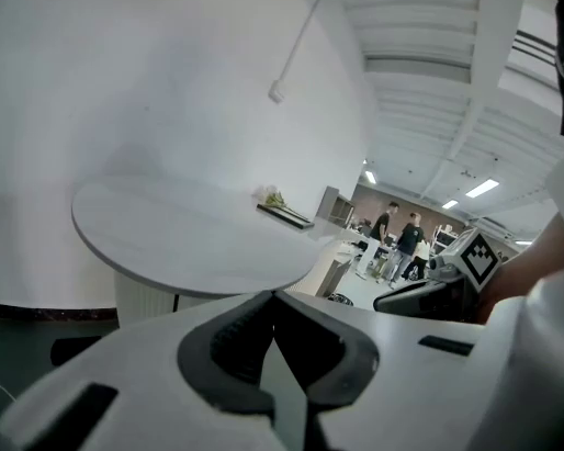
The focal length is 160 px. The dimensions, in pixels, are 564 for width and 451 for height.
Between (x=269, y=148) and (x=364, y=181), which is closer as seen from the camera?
(x=269, y=148)

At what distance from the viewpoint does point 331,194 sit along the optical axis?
64.12 inches

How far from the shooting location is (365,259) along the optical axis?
11.806 ft

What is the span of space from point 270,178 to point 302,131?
1.338 feet

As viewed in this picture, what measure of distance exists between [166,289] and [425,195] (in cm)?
649.4

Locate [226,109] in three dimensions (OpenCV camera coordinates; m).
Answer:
(-0.239, -0.506, 0.595)

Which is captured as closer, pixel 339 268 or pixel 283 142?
pixel 283 142

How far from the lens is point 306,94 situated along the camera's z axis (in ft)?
2.926

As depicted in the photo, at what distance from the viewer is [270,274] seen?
222 mm

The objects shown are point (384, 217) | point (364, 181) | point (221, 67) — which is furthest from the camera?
point (364, 181)

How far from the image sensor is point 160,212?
0.838ft

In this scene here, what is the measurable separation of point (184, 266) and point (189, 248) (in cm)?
4.1

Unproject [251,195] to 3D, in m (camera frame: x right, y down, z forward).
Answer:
(-0.170, -0.167, 0.912)

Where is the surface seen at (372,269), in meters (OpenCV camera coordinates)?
(2.481, 1.233, 4.240)

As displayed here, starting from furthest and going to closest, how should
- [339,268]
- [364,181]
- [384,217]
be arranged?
1. [364,181]
2. [384,217]
3. [339,268]

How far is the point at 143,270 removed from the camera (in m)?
0.126

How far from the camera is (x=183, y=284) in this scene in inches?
5.47

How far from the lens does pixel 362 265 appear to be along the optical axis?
3.632 meters

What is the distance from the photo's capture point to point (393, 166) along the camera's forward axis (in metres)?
3.946

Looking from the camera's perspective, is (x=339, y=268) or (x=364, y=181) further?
(x=364, y=181)

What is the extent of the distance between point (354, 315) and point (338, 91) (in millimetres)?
1647

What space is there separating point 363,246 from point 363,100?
13.573 ft

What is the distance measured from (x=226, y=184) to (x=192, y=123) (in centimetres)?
33.1
